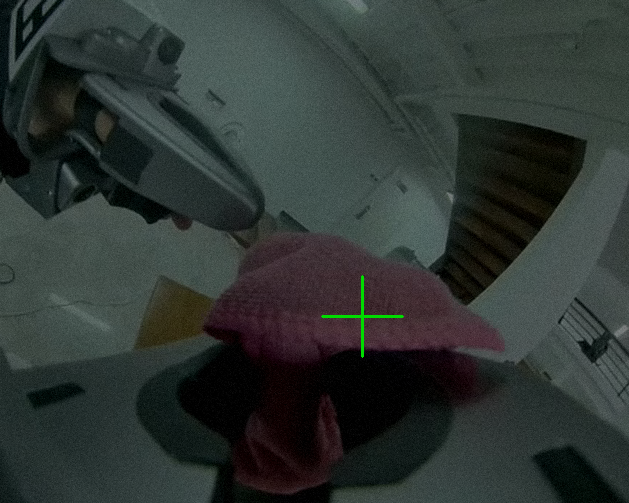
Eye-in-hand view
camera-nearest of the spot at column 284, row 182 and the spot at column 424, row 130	The spot at column 424, row 130.
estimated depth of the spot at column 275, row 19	1.84 metres.
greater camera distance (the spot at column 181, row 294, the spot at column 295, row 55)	The spot at column 295, row 55.
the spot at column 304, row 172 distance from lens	3.22 metres.
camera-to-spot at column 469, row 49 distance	1.15 metres.
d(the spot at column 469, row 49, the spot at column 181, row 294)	2.51 metres.
